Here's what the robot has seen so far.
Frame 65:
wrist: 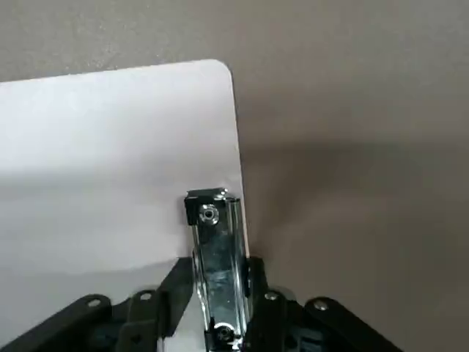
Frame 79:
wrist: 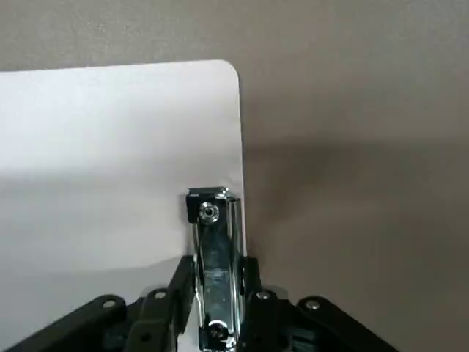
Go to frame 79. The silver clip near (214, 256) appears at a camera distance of 14.5 cm.
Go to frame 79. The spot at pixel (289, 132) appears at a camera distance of 14.0 cm.
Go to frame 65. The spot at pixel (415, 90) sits 13.5 cm from the camera.
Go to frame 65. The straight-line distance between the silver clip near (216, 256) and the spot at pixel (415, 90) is 12.6 cm.
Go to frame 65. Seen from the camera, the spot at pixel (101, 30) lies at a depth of 12.8 cm.
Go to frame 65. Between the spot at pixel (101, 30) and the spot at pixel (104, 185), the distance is 7.3 cm.
